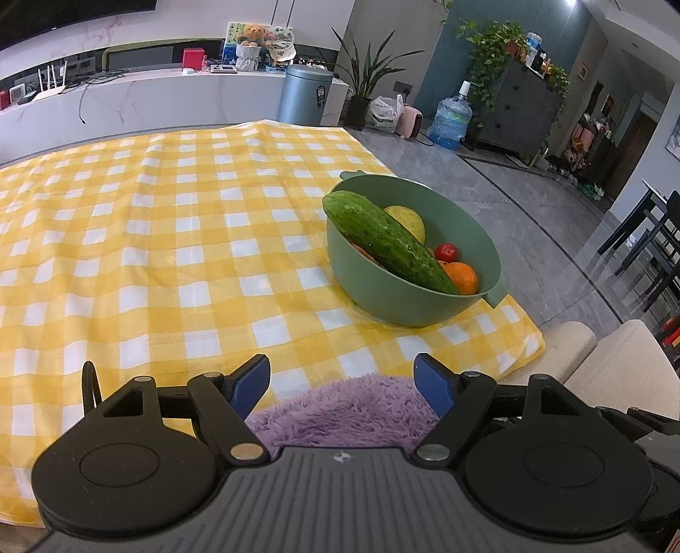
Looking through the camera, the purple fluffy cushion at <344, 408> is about 15.7 centimeters away.
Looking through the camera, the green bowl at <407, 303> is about 26.9 centimeters away.
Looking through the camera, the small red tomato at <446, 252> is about 36.5 centimeters away.
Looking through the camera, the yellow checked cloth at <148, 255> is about 29.2 centimeters away.
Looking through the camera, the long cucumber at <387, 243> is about 25.5 centimeters away.
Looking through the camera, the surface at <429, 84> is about 209.4 centimeters away.
